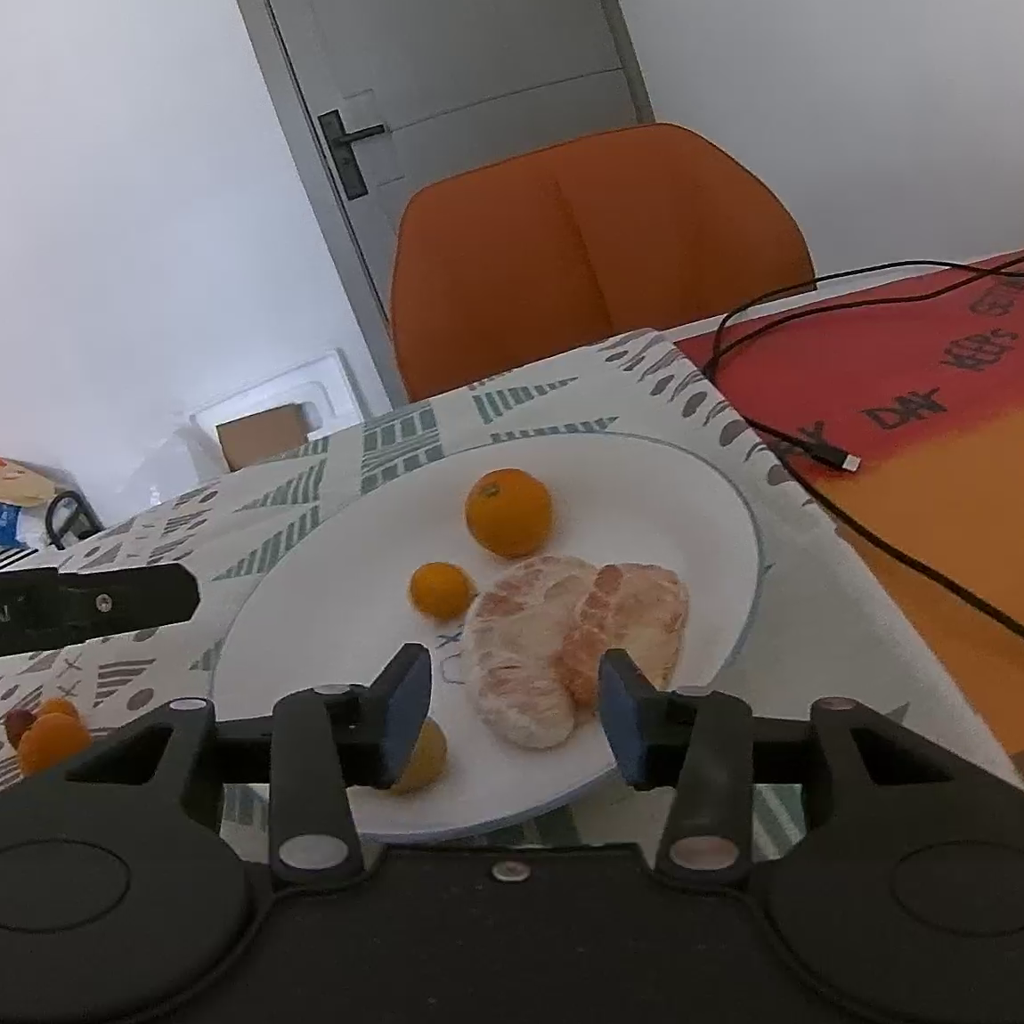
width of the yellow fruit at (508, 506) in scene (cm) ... 3.8
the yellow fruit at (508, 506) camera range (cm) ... 27.6
